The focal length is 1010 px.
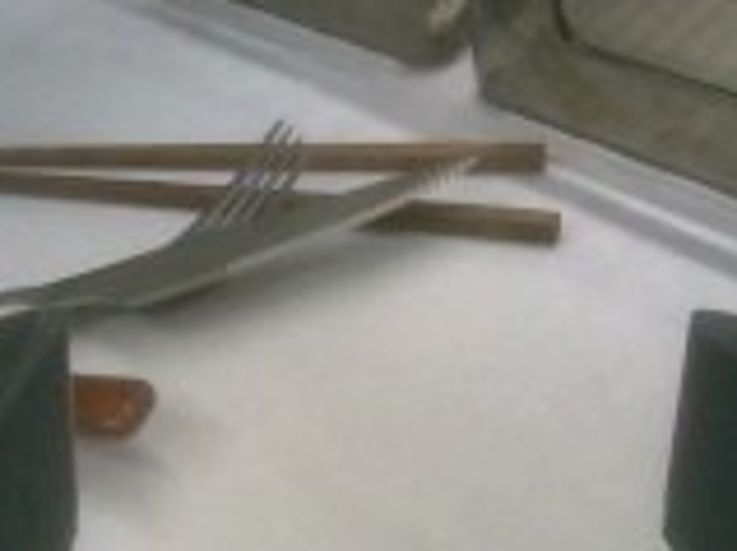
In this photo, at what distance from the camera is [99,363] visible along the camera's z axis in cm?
25.3

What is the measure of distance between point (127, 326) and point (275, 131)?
69 millimetres

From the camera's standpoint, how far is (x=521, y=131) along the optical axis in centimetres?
29.6

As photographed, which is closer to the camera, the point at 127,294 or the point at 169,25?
the point at 127,294

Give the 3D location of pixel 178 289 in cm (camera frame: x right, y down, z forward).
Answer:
(-4.8, 0.4, 25.0)

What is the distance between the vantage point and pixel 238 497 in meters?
0.219

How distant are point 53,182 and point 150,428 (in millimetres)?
106

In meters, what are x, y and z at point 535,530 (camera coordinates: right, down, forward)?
(0.033, 0.052, 0.206)

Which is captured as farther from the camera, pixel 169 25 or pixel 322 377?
pixel 169 25

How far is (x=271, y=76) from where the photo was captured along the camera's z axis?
0.335 m

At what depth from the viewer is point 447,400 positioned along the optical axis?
23.2 centimetres

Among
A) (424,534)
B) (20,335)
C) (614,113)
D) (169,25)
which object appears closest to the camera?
(20,335)

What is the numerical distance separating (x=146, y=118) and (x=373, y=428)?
15.1 cm

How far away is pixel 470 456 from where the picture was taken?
22.0 centimetres

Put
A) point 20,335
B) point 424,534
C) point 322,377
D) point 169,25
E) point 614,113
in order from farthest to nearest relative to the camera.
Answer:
1. point 169,25
2. point 614,113
3. point 322,377
4. point 424,534
5. point 20,335

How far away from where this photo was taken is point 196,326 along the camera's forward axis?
258mm

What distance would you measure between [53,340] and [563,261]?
0.184 m

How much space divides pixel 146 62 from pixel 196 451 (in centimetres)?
17.4

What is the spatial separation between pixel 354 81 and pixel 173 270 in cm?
10.4

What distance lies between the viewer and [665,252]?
0.841ft

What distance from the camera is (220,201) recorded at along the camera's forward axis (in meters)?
0.283

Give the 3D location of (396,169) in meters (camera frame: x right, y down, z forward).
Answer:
(0.007, -0.030, 0.291)

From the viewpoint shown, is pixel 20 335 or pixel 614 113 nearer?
pixel 20 335
